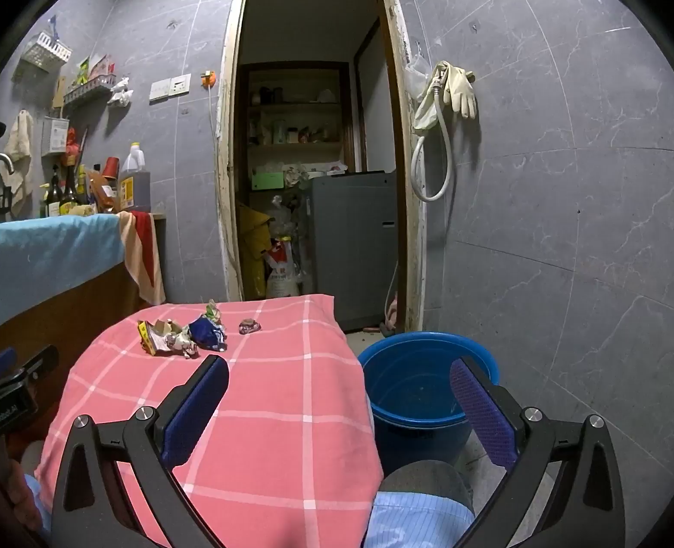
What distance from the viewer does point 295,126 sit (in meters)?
1.981

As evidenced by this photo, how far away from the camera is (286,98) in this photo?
74.84 inches

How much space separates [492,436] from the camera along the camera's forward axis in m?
0.064

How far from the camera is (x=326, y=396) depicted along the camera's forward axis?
0.283 m

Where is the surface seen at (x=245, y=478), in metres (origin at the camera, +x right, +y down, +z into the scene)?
(-0.080, 0.178, 0.170)

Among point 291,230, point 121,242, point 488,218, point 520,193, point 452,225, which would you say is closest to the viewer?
point 121,242

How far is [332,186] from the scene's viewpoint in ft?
4.088

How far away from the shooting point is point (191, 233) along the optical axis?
82.3 cm

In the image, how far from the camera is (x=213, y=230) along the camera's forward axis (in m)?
0.845

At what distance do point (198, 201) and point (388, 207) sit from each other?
940 millimetres

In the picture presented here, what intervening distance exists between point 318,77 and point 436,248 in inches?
76.97

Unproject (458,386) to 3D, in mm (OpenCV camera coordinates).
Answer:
(52, 48, 98)

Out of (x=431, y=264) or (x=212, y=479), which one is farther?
(x=431, y=264)

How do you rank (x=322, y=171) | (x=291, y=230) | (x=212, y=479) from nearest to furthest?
(x=212, y=479)
(x=291, y=230)
(x=322, y=171)

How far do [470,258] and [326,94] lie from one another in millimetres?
1929

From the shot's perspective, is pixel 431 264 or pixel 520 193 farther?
pixel 431 264

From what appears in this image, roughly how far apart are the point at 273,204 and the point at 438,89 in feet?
4.575

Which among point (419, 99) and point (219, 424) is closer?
point (219, 424)

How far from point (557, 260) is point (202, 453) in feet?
2.547

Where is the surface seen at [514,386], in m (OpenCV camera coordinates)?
(0.561, 0.353, 0.641)

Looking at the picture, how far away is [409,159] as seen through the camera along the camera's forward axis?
95.2cm

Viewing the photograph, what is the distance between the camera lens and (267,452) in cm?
20.3

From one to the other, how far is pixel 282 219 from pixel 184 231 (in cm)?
108.9
